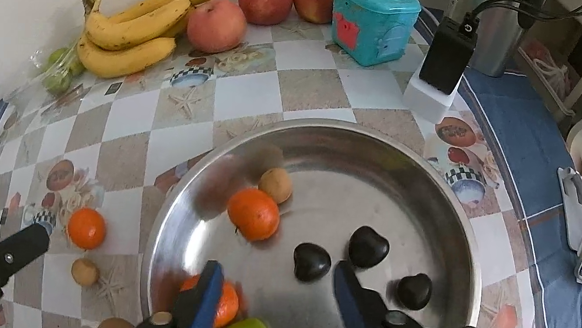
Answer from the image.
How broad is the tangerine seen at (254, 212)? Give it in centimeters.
About 3.0 centimeters
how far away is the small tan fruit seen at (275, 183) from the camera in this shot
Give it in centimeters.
About 19.0 centimeters
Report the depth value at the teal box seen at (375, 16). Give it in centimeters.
About 20.0 centimeters
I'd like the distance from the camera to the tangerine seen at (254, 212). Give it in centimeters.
About 17.1 centimeters
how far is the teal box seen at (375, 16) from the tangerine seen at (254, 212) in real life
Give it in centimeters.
About 21.3 centimeters
